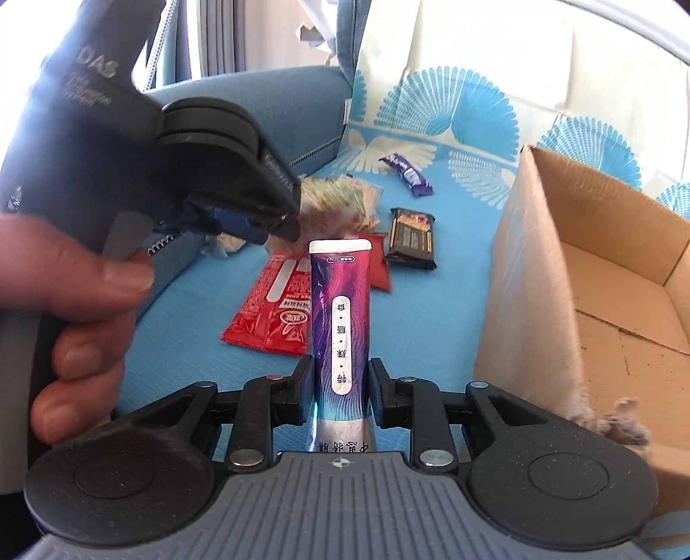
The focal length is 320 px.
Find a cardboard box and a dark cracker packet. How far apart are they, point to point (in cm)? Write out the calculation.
Cardboard box: at (588, 315), depth ≈ 24.3 cm
Dark cracker packet: at (410, 247), depth ≈ 32.2 cm
Difference in the image plane ≈ 18.0 cm
Depth difference = 32.2 − 24.3 = 7.9 cm
Straight-line distance = √(difference in the image plane² + depth difference²) = √(18.0² + 7.9²) = 19.7 cm
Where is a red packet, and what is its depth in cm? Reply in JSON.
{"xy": [271, 322], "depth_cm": 24.7}
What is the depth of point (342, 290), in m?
0.123
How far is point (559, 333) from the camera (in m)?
0.096
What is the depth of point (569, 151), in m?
0.450
